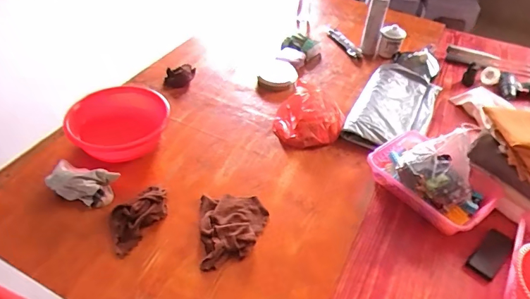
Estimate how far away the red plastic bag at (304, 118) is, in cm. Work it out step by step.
Endpoints: (321, 89), (286, 146)
Actual span ≈ 21.1 cm
Span in the image = √((321 − 286)² + (146 − 89)²) = 67 px
Focal length ≈ 410 px
Distance = focal length × actual span / span in the image = 410 × 21.1 / 67 = 129.1 cm
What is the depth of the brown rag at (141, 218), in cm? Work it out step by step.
Endpoints: (113, 241), (165, 190)
Actual span ≈ 17.8 cm
Span in the image = √((165 − 113)² + (241 − 190)²) = 73 px
Distance = focal length × actual span / span in the image = 410 × 17.8 / 73 = 100.0 cm
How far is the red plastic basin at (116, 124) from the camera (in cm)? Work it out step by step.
Endpoints: (63, 122), (167, 122)
Actual span ≈ 29.9 cm
Span in the image = 167 − 63 = 104 px
Distance = focal length × actual span / span in the image = 410 × 29.9 / 104 = 117.9 cm
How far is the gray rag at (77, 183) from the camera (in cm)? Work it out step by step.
Endpoints: (44, 178), (114, 196)
Actual span ≈ 18.1 cm
Span in the image = √((114 − 44)² + (196 − 178)²) = 72 px
Distance = focal length × actual span / span in the image = 410 × 18.1 / 72 = 103.1 cm
